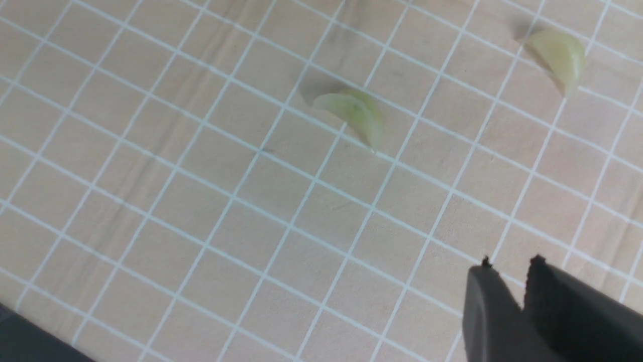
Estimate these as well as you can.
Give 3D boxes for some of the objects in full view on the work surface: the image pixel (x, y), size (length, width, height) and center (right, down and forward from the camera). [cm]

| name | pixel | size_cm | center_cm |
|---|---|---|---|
| green vegetable piece | [360, 111] | [5.9, 3.2, 2.9] | [2.7, -5.4, 34.4] |
| green vegetable piece | [564, 54] | [5.3, 3.0, 1.6] | [18.8, -9.9, 35.8] |

